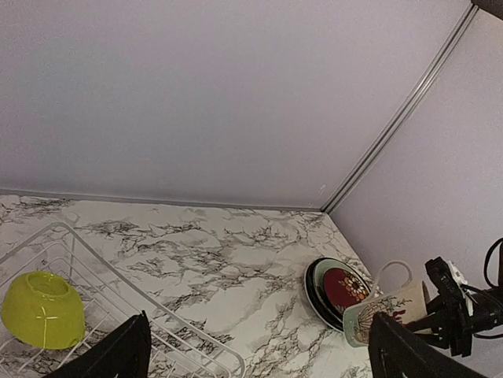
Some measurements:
For a straight-on approach to the lime bowl @ (43,309), shift the end effector 22.6 cm to the left and 10.6 cm down.
Along the gripper's pointing direction, the lime bowl @ (43,309) lies ahead of the fingertips by 6.7 cm.
